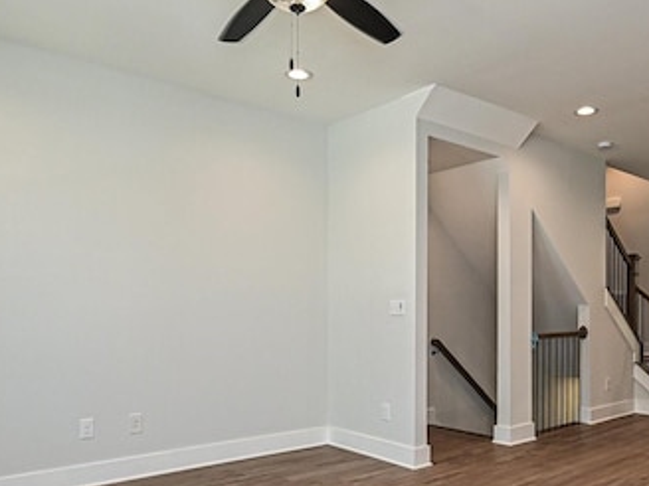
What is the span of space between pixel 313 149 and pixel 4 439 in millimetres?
3112

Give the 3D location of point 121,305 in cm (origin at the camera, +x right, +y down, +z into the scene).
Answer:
(-136, 45, 427)

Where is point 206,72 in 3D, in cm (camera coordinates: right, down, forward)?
(-76, -115, 430)

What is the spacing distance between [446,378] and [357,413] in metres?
1.72

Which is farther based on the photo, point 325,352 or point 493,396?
point 493,396

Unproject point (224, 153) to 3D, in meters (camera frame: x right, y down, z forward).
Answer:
(-0.73, -0.68, 4.81)

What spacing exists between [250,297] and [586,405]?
361 centimetres

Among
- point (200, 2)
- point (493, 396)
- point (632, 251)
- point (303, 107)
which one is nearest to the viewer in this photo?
point (200, 2)

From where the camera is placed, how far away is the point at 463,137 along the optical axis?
15.7ft

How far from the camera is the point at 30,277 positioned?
4.00 m

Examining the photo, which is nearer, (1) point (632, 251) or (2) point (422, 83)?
(2) point (422, 83)

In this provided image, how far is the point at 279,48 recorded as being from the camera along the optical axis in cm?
380

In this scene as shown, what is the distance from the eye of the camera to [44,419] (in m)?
3.94

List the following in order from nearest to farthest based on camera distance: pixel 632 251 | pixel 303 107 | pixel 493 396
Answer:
pixel 303 107, pixel 493 396, pixel 632 251

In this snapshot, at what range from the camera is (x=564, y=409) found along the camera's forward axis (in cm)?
571

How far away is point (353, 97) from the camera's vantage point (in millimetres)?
4606

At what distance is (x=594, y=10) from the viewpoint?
307 centimetres

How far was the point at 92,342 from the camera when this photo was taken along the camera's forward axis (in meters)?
4.14

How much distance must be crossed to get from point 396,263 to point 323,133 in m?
1.52

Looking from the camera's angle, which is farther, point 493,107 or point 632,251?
point 632,251

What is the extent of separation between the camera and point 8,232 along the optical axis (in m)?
3.97

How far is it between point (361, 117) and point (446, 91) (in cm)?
88

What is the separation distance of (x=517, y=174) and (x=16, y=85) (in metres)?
3.77
